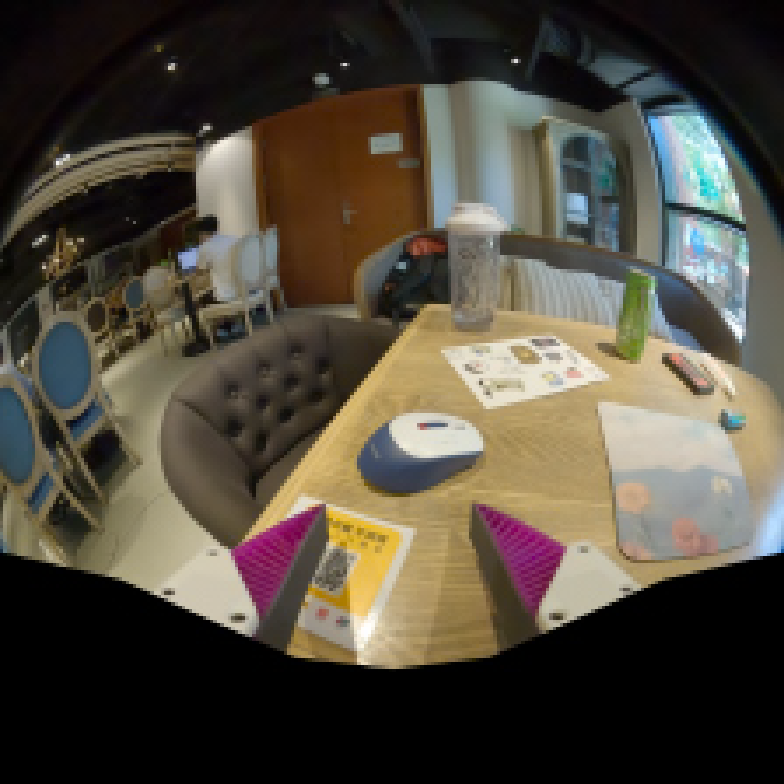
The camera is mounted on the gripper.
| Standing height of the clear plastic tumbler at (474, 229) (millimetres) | 208 |
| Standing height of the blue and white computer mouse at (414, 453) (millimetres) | 36 |
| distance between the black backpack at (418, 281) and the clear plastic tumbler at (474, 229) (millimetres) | 862 |
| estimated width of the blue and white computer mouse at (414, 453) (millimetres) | 66 |
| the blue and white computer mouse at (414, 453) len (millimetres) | 100 |
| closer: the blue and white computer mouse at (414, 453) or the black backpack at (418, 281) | blue and white computer mouse |
